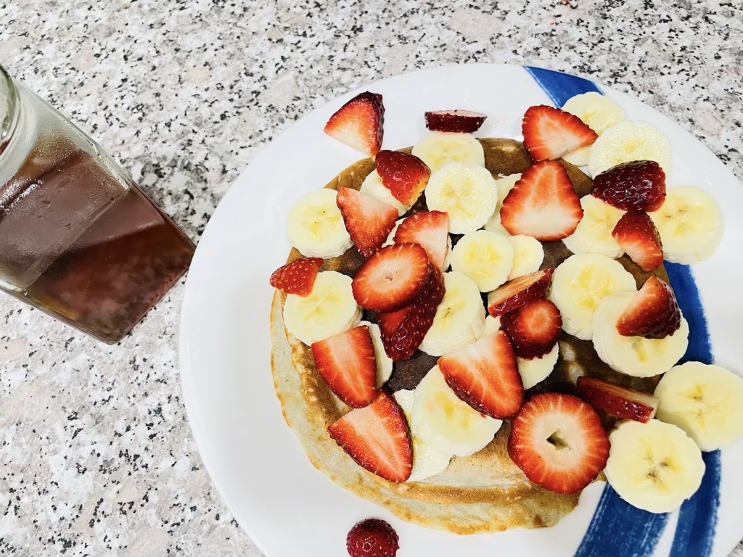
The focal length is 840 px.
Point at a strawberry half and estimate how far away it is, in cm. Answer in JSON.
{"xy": [558, 442], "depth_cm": 27.2}
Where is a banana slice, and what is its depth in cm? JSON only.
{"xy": [653, 465], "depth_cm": 26.0}
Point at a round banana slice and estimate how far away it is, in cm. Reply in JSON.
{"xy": [633, 346], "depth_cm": 27.3}
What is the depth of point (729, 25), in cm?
36.4
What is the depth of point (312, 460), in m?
0.282
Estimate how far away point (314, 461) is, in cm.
28.2
